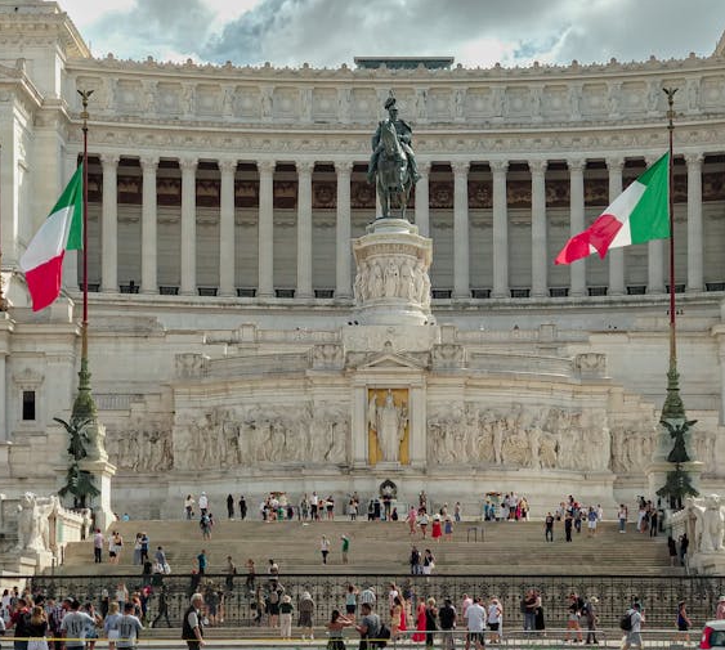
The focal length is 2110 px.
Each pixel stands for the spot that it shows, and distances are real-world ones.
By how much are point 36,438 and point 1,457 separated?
2513 millimetres

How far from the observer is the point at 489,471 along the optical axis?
250ft

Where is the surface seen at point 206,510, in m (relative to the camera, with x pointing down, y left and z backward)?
(5.88, 4.94, -67.23)

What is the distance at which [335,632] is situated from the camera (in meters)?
38.7

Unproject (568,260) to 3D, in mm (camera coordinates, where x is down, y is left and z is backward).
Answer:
(-2206, -7062, -72354)

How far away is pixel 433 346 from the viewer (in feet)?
257

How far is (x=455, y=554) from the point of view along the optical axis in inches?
2283

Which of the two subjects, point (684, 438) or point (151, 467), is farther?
point (151, 467)

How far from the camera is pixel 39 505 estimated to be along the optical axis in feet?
186

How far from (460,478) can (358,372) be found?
541 centimetres

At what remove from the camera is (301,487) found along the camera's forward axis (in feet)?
249

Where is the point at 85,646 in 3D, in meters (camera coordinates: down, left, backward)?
(5.97, 5.14, -39.42)

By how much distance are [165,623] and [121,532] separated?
46.3 feet

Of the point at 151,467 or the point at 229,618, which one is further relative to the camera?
the point at 151,467

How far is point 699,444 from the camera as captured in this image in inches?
3014

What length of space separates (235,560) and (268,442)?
20.4 metres

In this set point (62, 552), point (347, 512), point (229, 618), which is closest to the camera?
point (229, 618)

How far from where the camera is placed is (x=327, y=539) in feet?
197

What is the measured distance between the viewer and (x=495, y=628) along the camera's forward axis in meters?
44.3

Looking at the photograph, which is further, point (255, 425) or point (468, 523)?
point (255, 425)

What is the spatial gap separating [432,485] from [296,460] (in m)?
5.21

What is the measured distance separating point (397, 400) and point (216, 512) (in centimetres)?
772

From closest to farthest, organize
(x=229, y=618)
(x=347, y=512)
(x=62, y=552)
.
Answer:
(x=229, y=618)
(x=62, y=552)
(x=347, y=512)
